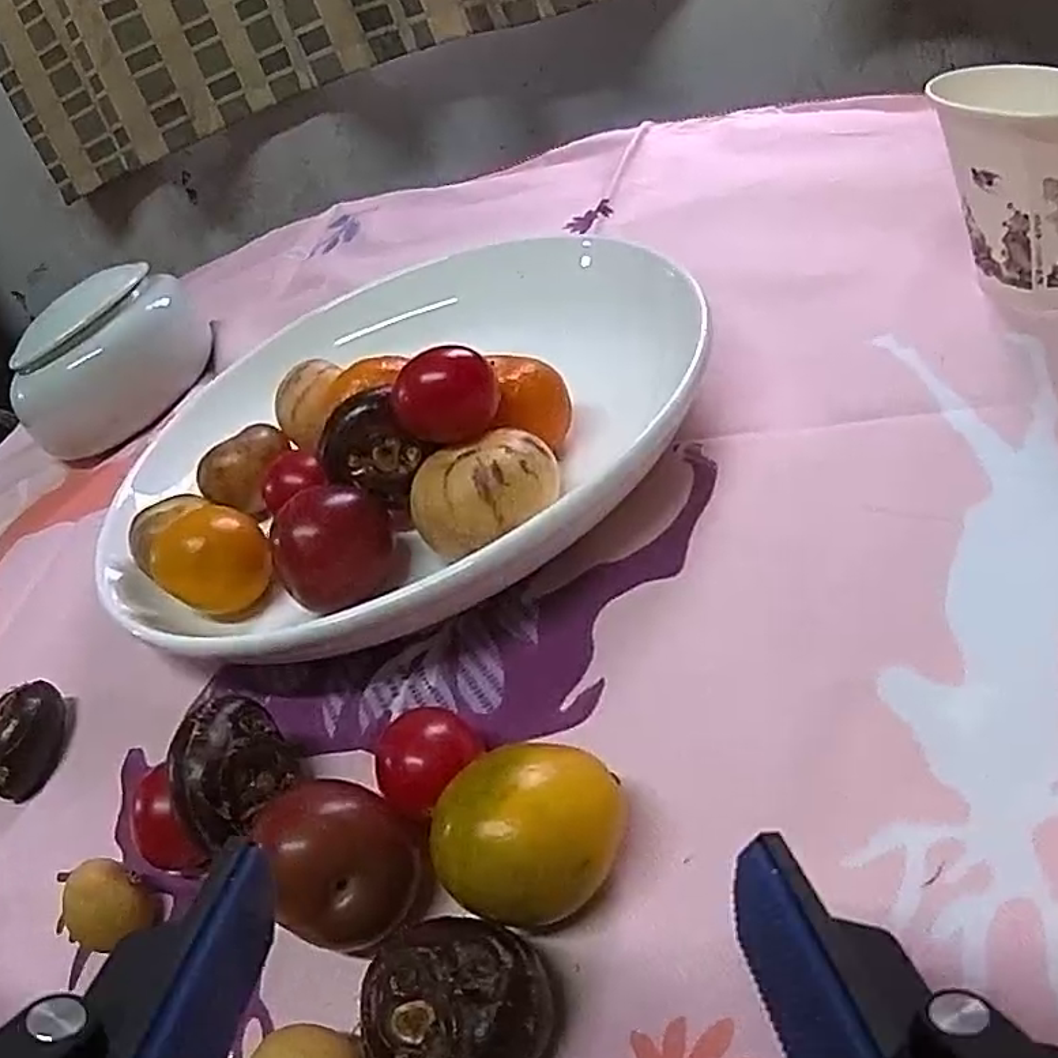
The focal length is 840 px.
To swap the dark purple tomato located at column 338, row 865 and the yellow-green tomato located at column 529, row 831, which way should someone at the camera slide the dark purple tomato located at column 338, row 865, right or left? Right.
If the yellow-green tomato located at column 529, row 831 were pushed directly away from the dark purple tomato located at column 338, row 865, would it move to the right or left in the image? Right.
